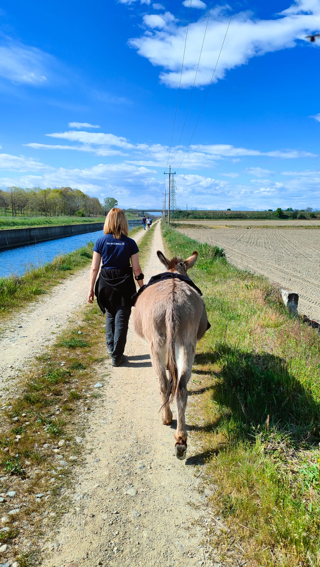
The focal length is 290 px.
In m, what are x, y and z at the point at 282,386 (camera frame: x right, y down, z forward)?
(1.53, 1.29, 3.65)

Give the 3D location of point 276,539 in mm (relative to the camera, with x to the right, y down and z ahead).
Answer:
(808, 1769, 2018)

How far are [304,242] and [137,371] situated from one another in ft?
121

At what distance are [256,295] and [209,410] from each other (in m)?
4.79

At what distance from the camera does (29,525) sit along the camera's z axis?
87.6 inches

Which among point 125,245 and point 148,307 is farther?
point 125,245

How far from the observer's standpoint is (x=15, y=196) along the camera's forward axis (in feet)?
180

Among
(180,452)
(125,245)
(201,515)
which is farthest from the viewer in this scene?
(125,245)

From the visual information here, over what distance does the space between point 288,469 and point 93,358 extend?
353cm

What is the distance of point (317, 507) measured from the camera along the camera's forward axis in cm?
217

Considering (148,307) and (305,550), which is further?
(148,307)

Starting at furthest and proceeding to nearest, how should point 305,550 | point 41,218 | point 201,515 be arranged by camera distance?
point 41,218 → point 201,515 → point 305,550

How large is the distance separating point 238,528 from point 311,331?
4.58 metres

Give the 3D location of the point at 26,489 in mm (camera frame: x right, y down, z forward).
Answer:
(-1158, 1786, 2533)

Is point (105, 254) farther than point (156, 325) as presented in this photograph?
Yes

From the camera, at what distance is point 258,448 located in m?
2.74

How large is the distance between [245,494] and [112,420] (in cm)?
175

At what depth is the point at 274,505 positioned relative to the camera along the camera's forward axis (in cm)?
222

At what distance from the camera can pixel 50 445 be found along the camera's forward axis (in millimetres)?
3088

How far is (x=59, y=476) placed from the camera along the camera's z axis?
2.69 metres

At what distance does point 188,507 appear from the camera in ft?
7.91

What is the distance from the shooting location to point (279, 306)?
24.2 feet

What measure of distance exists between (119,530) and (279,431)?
1701mm
